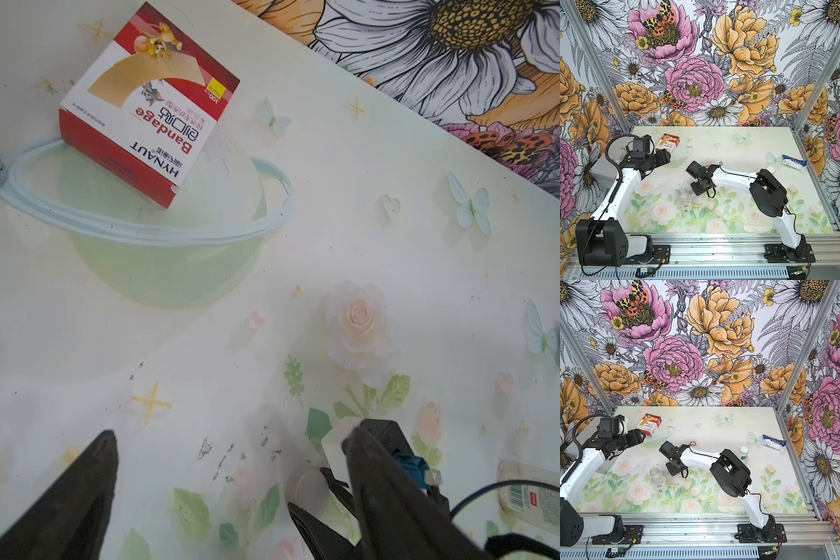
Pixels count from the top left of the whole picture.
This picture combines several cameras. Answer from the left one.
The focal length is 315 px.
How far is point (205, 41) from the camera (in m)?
0.354
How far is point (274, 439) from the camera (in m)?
0.296
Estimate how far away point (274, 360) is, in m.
0.312
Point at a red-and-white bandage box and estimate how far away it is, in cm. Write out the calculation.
Position in the image: (146, 112)
Edge pixels: (105, 169), (191, 39)
Size in pixels = √((191 - 105)² + (169 - 39)²) = 156 px
Physical size ≈ 13.7 cm
Depth = focal length × physical size / size in pixels = 315 × 13.7 / 156 = 27.7 cm
